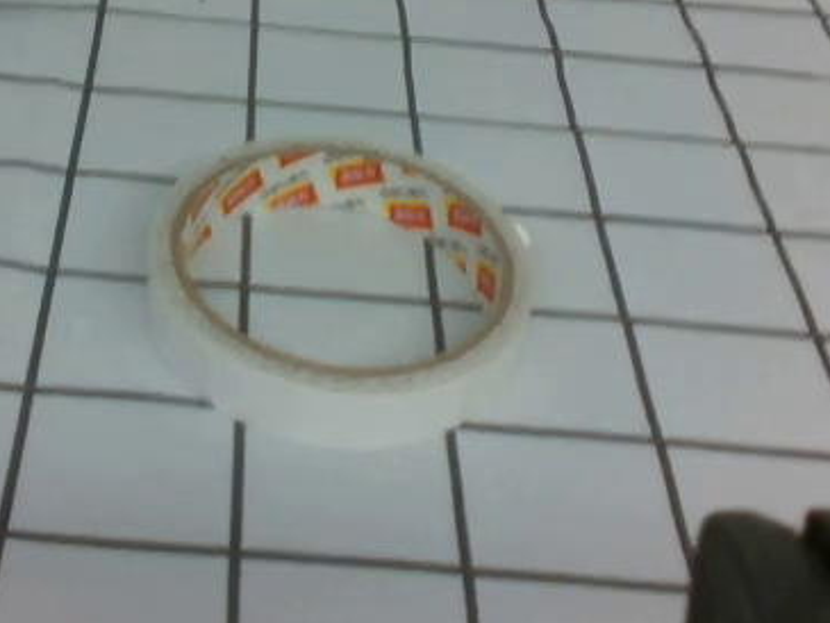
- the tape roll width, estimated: 9.7 cm
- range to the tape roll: 32.2 cm
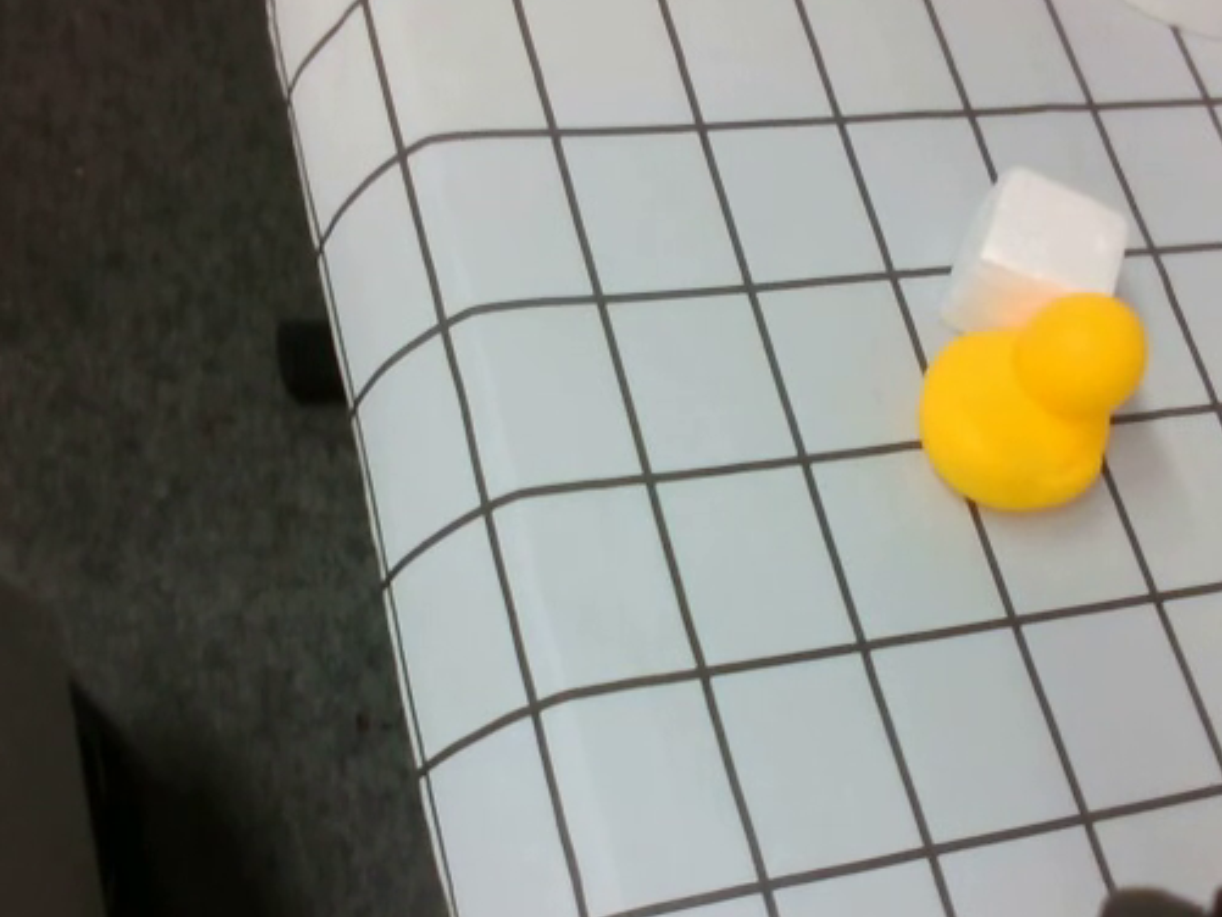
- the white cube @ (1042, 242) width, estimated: 3.6 cm
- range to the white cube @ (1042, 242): 37.0 cm
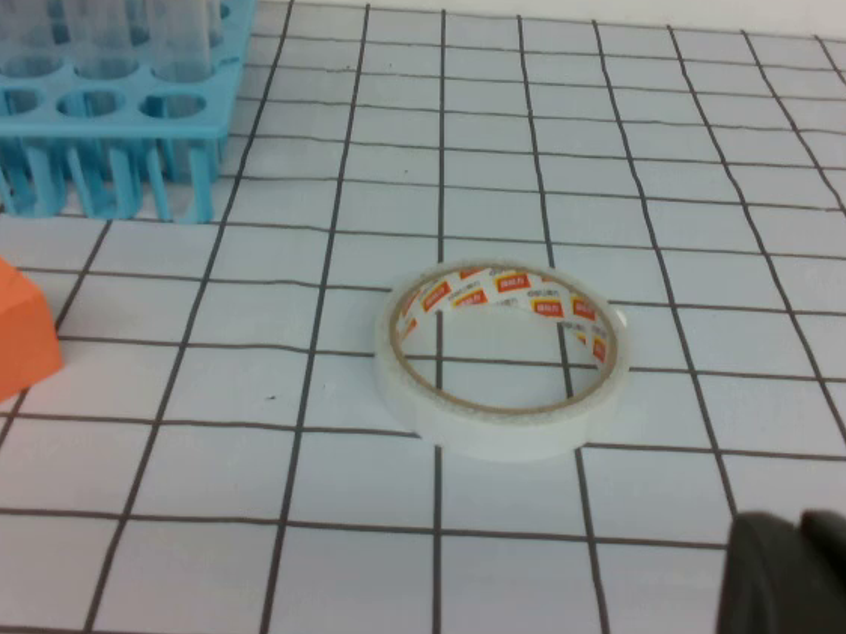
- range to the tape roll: 32.4 cm
